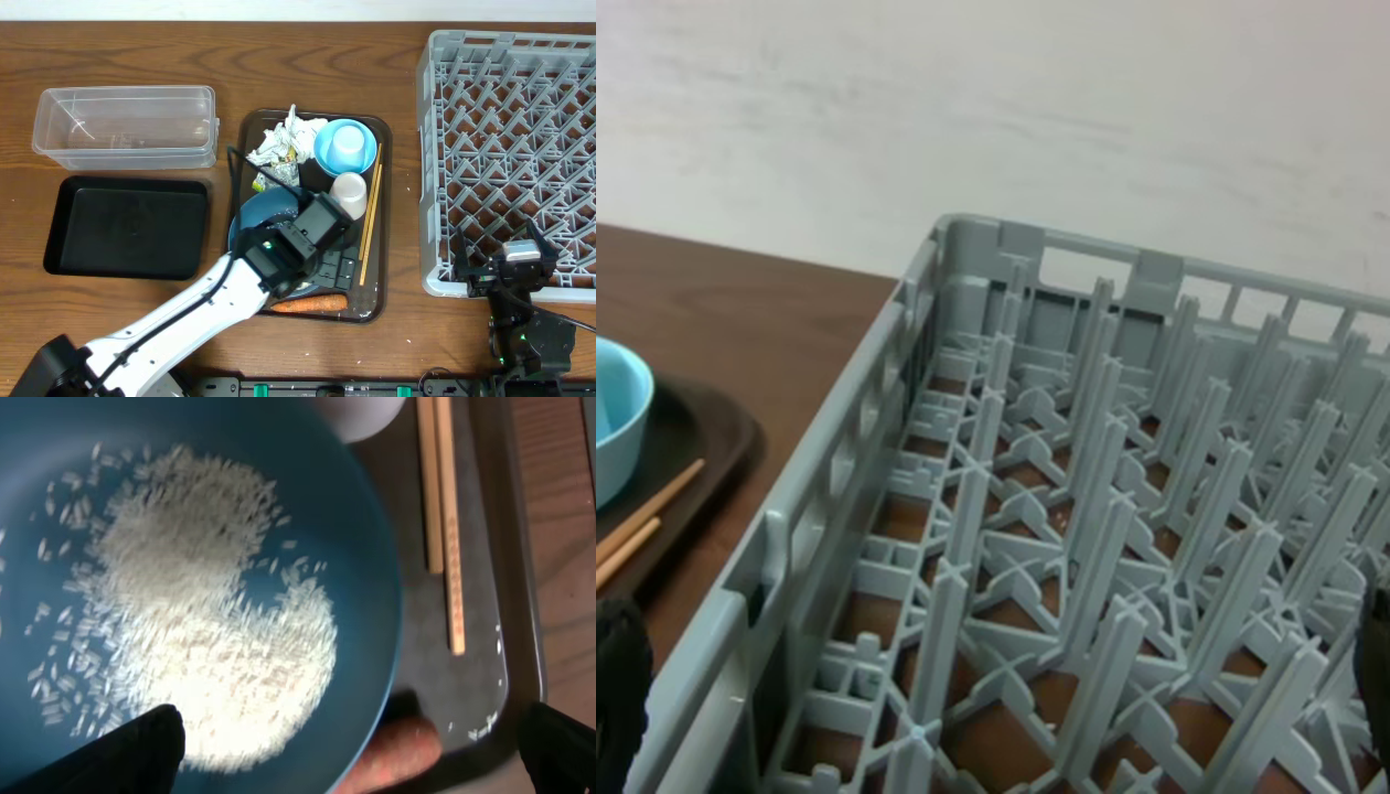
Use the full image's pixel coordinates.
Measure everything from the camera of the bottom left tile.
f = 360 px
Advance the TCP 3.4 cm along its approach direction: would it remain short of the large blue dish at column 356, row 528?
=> yes
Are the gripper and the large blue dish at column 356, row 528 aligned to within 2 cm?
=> no
